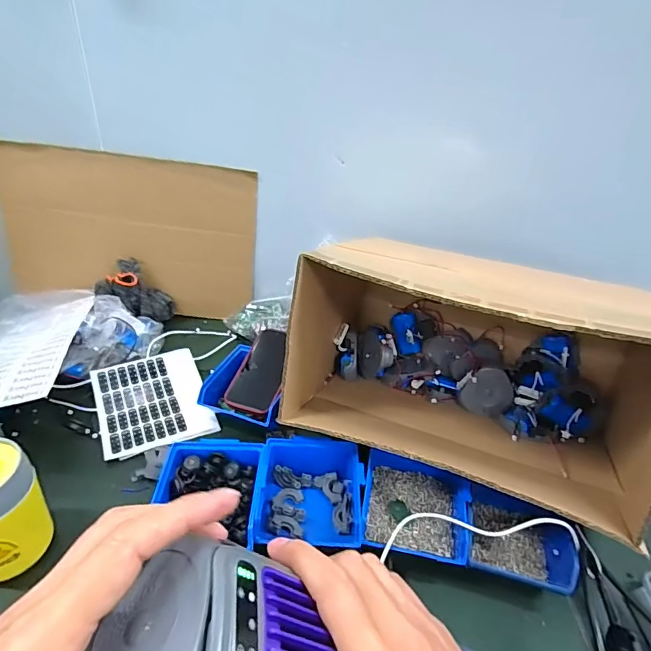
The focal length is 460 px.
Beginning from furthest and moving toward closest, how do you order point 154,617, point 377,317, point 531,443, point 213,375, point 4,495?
point 377,317, point 213,375, point 531,443, point 4,495, point 154,617

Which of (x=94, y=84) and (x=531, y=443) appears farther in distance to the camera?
(x=94, y=84)

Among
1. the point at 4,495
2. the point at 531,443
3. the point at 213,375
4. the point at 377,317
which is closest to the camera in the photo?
the point at 4,495

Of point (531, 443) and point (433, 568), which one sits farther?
point (531, 443)

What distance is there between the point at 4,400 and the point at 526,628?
2.242 ft

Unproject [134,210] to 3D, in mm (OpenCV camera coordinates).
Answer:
(-340, -205, 809)

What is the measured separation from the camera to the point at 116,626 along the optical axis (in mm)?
195

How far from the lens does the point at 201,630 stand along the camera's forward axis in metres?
0.175

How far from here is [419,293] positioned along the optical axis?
0.471m

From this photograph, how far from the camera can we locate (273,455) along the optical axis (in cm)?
59.0

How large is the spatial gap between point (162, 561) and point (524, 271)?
1.756 ft

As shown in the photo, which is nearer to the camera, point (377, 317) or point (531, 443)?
point (531, 443)

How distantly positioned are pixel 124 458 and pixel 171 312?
34.3cm

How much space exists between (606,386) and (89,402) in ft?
2.592

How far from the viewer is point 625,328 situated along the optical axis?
1.379 ft

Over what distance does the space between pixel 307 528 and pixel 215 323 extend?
48.7cm

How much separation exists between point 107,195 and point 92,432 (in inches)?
15.81

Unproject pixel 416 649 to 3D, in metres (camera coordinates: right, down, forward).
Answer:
(0.044, 0.155, 0.219)

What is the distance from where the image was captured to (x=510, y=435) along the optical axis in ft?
2.080

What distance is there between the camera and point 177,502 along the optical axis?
205 millimetres

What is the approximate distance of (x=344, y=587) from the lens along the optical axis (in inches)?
8.82

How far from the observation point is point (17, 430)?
2.196 feet

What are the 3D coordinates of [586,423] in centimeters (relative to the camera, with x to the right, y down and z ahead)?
(36.3, 13.7, 63.6)
